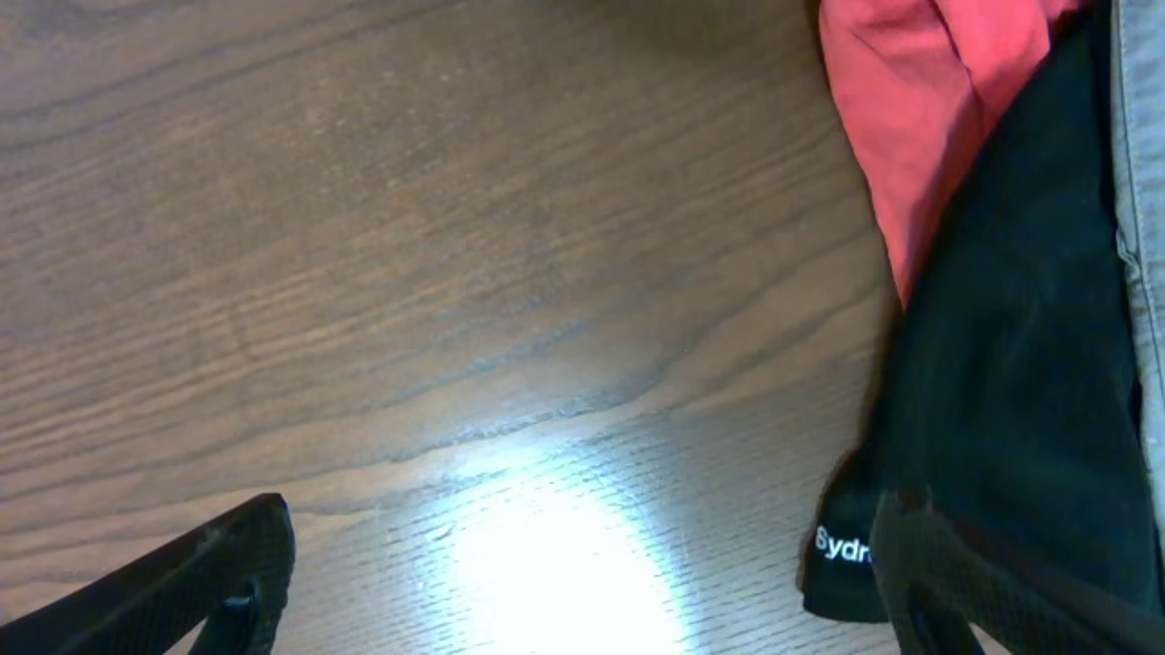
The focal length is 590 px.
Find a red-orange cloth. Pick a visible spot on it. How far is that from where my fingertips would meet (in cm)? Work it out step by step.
Where the fingertips would meet: pixel (575, 542), depth ≈ 9.5 cm
Red-orange cloth: pixel (932, 60), depth ≈ 22.2 cm
Forward = object depth − fingertip depth = 22.2 − 9.5 = 12.7 cm
Right of the fingertips ≈ 13.5 cm
Down from the fingertips ≈ -13.5 cm
Total distance = √(forward² + right² + down²) = √(12.7² + 13.5² + (-13.5)²) = 22.9 cm
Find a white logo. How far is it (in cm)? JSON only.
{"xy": [850, 548], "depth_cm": 25.0}
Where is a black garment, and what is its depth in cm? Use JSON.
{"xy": [1005, 408], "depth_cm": 23.2}
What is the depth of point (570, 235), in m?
0.246
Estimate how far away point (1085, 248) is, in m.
0.220
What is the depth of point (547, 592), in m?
0.270
